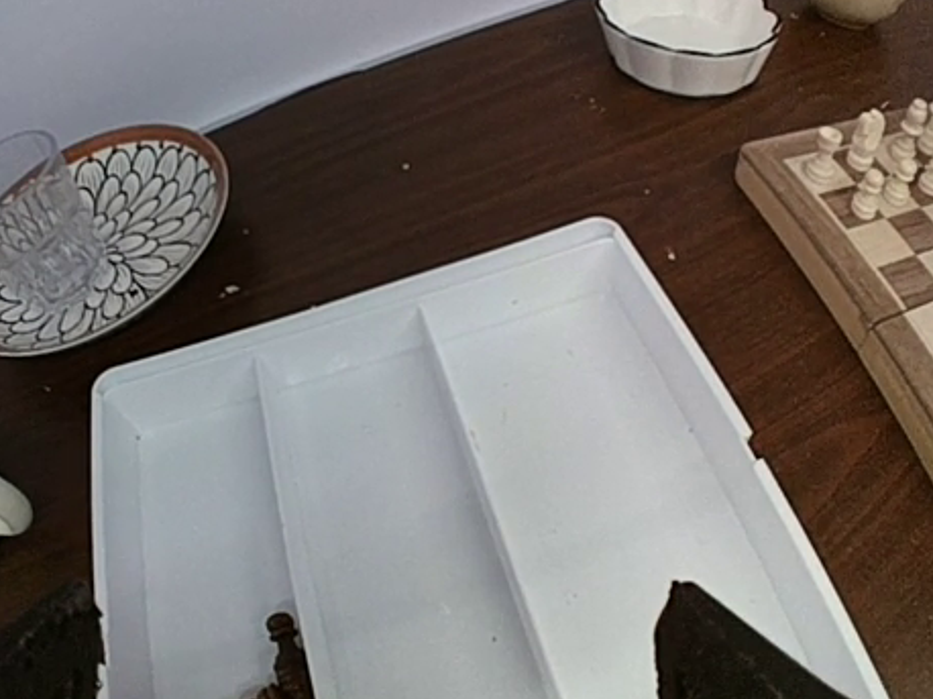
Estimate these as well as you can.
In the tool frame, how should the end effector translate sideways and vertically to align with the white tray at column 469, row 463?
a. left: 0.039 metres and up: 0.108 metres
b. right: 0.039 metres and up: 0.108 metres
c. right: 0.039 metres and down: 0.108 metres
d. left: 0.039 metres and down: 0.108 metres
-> c
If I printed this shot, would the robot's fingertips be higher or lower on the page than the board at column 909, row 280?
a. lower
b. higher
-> a
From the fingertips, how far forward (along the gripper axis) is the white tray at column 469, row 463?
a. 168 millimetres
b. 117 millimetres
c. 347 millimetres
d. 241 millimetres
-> a
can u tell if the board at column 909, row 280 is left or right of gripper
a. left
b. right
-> b
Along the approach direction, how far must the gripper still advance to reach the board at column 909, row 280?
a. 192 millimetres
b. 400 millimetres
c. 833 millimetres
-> a
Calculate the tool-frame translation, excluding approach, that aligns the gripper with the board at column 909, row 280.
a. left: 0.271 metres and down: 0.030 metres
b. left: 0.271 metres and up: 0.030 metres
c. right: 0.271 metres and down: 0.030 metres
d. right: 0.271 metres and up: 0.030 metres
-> c
